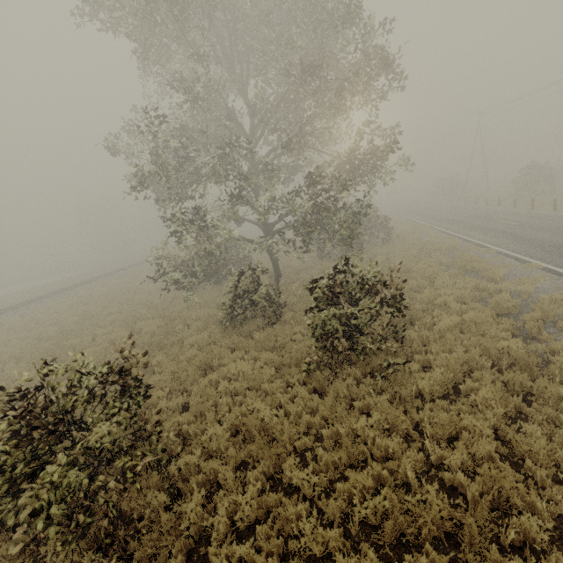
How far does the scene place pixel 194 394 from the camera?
8359mm

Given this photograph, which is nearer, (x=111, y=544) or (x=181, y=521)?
(x=111, y=544)

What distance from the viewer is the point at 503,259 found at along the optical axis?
557 inches

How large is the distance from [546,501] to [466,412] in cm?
182

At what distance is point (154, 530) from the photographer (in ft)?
15.9

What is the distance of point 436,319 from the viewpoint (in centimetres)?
938

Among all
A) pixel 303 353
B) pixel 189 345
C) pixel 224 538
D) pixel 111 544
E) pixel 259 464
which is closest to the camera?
pixel 111 544

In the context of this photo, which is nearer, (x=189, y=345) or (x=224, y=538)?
(x=224, y=538)

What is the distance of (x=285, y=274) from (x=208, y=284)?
215 inches

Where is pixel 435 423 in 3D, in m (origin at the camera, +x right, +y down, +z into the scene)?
(3.23, 2.99, 5.92)

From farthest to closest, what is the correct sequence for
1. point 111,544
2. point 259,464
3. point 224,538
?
point 259,464 → point 224,538 → point 111,544

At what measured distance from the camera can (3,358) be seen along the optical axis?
13883 mm

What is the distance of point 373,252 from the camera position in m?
20.3

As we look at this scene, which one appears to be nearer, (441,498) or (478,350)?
(441,498)

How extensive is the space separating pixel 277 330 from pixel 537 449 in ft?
25.2

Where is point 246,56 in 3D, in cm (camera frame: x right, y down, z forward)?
(-179, -1158, 1451)

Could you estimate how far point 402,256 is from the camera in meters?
17.7

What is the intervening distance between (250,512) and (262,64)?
1831 cm

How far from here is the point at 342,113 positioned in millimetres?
14539

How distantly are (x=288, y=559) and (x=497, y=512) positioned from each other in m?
3.23

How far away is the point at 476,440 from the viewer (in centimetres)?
493
